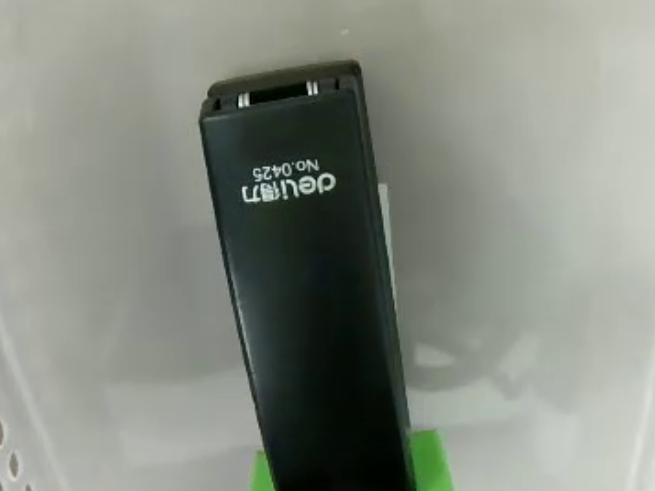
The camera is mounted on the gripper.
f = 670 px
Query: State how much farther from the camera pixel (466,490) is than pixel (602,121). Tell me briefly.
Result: About 4.3 cm further away.
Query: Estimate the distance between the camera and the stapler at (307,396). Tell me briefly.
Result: 11.8 cm or so.
